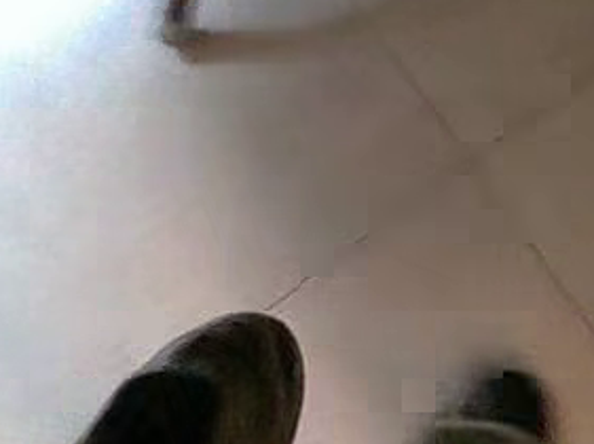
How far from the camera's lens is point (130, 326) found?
2.258 ft

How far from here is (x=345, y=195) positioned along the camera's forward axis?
651mm

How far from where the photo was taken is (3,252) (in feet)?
2.38

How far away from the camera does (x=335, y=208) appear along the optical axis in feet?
2.14

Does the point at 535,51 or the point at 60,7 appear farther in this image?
the point at 60,7

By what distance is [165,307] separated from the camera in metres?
0.68

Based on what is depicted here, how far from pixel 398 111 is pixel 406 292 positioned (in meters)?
0.14

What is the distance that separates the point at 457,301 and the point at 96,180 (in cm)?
30.0

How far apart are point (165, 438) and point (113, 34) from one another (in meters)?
0.67

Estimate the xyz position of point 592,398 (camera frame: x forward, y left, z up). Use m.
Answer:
(0.591, -0.214, -0.129)

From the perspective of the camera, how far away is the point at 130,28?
0.71 meters

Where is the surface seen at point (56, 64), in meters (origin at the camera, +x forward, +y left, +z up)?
(0.722, 0.187, 0.123)

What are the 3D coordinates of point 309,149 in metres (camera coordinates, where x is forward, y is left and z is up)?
(0.661, -0.011, 0.054)

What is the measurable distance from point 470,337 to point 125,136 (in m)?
0.31

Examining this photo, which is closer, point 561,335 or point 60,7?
point 561,335

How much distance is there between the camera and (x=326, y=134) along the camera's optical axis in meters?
0.66

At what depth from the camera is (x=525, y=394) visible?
1.940ft

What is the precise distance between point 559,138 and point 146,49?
32.7cm

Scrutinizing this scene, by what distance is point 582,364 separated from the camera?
0.59 metres

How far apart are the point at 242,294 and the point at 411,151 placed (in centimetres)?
16.9

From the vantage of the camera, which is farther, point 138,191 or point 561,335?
point 138,191
